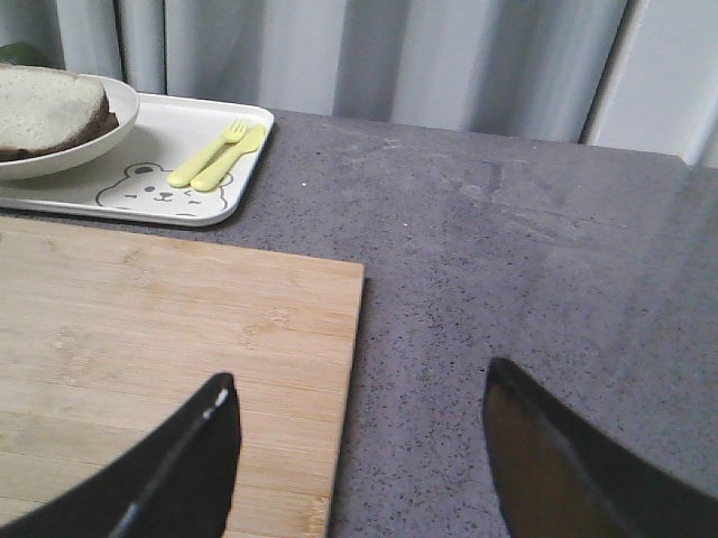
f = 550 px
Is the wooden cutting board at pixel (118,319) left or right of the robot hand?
Left.
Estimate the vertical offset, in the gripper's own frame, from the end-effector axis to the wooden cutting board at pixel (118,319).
Down by 9 centimeters.
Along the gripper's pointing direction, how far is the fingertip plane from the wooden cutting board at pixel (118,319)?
22 centimeters.
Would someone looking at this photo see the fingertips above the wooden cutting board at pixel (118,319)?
No.
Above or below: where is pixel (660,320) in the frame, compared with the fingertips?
Above.
